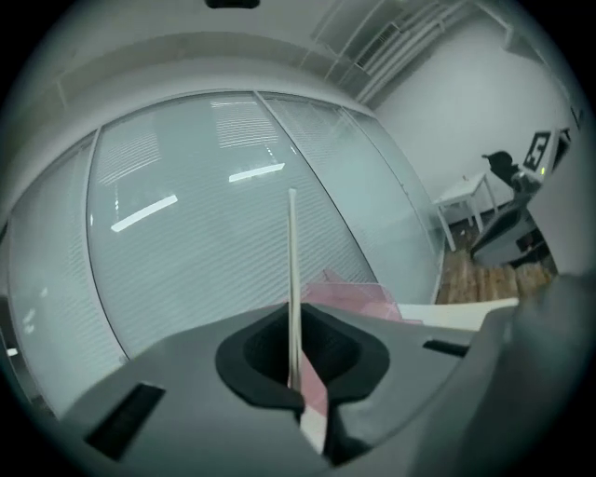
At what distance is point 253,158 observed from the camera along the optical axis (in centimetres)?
60.6

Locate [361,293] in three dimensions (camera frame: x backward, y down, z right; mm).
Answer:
(-284, 126, 143)

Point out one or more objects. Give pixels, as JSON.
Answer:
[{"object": "notebook", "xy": [291, 252]}]

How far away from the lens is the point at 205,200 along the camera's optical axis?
0.466m

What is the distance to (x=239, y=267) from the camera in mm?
457

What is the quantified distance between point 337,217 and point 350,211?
4.45 inches

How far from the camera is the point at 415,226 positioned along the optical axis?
1.173 meters

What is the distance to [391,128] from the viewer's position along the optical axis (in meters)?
1.814

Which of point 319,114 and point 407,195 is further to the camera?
point 407,195

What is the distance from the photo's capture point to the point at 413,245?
104.6 centimetres

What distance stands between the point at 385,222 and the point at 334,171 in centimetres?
50.1

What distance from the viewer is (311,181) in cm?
71.3

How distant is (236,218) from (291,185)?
304 millimetres

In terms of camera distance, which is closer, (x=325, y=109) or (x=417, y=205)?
(x=325, y=109)

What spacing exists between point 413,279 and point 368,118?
2.355 m

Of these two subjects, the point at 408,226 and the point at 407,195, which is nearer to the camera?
the point at 408,226

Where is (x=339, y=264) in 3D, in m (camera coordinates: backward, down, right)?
(-0.636, 0.125, 0.196)

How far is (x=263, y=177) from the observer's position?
59.7 cm
